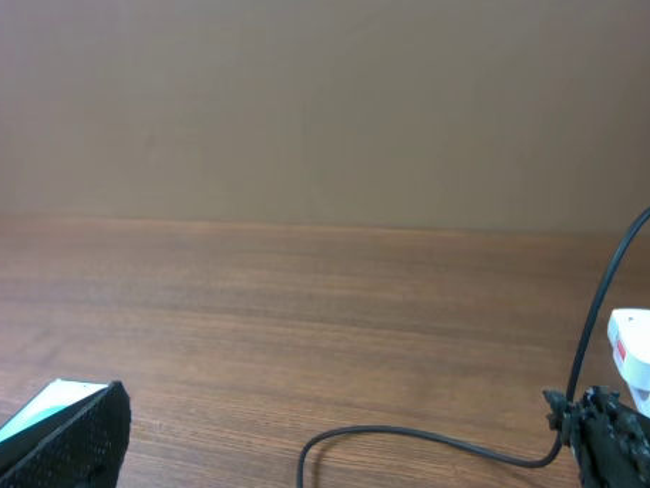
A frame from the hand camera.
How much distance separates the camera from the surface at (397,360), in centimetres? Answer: about 38.7 cm
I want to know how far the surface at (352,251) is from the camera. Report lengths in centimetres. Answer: about 58.6 cm
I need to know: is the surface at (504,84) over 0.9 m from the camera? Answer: no
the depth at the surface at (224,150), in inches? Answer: about 26.1 in
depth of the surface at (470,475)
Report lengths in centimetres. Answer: about 28.0 cm
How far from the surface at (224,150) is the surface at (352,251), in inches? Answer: about 9.4 in
